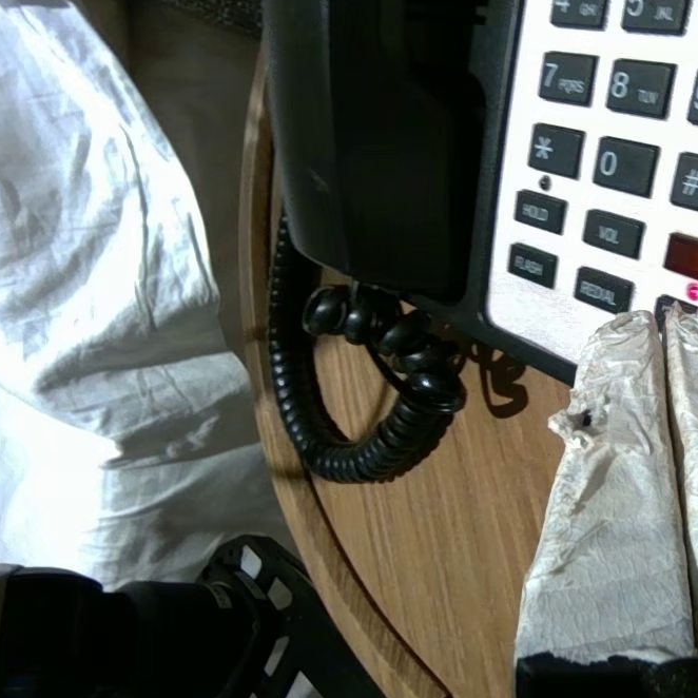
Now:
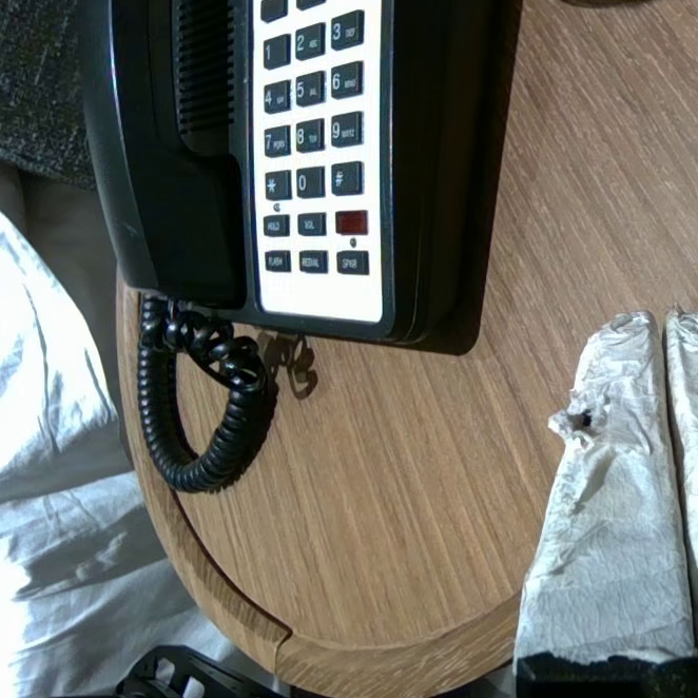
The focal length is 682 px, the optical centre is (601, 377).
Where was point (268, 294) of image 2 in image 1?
[502, 305]
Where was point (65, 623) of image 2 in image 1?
[154, 497]
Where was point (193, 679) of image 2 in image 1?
[279, 581]
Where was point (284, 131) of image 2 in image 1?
[589, 66]
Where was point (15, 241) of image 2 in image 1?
[118, 81]
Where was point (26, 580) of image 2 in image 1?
[117, 453]
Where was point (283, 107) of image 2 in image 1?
[593, 22]
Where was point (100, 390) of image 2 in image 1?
[202, 265]
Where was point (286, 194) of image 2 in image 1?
[570, 172]
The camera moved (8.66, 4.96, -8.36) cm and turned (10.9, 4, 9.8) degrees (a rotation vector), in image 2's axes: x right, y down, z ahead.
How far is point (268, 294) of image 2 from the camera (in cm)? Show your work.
Match in image 1: (502, 305)
Lens distortion: small
Corrected for the turn = (502, 305) rotated by (-10.9, -4, -9.8) degrees = (453, 457)
Shift in x = 453 - 268 = 185 px
Pixels from centre = 453 - 601 = -148 px
Depth = (focal length * move right - pixels from centre * move ahead) / shift = (682 * 8.66 - (-148) * (-8.36)) / 185 = (5906.12 - 1237.28) / 185 = 4668.84 / 185 = 25.2 cm
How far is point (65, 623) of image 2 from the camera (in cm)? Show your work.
Match in image 1: (154, 497)
Lens distortion: too large to triangulate
Depth: about 56.9 cm
